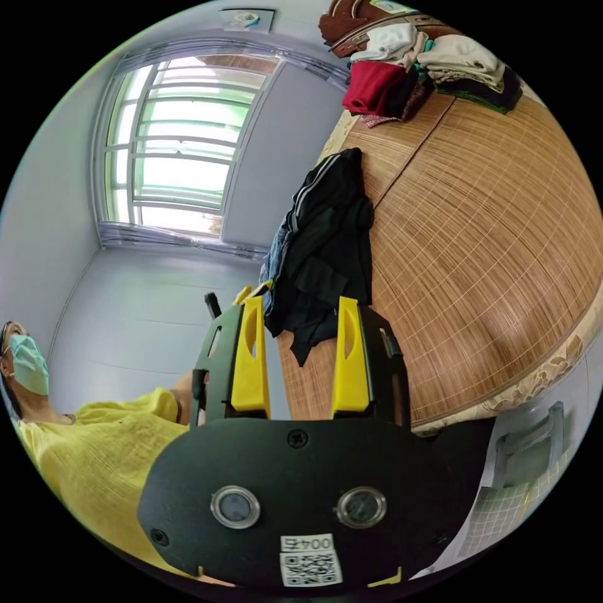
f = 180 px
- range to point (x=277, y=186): 159 cm
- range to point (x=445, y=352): 32 cm
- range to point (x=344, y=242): 59 cm
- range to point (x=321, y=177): 57 cm
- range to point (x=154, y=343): 124 cm
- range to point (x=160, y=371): 115 cm
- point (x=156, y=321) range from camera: 134 cm
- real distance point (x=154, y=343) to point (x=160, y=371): 27 cm
